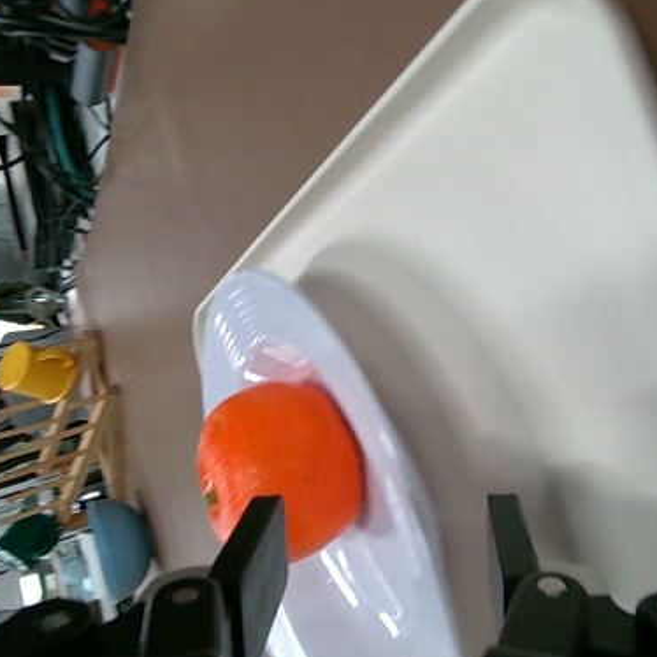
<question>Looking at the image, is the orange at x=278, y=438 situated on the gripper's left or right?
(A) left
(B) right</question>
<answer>(A) left</answer>
